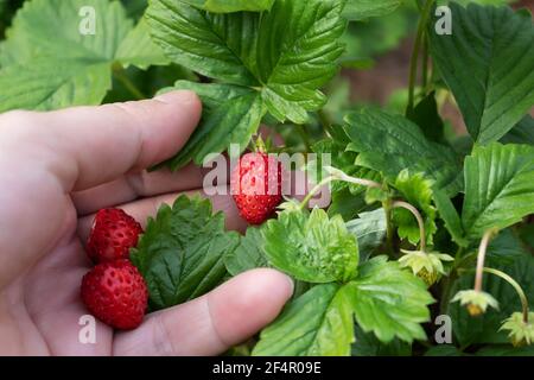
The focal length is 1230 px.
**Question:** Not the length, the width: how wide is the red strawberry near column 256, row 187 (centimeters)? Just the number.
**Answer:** 1.4

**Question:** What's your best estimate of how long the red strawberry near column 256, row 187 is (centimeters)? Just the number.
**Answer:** 2.1

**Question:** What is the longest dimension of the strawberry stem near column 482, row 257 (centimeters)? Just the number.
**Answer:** 1.6

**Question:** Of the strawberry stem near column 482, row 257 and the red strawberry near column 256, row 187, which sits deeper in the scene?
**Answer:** red strawberry

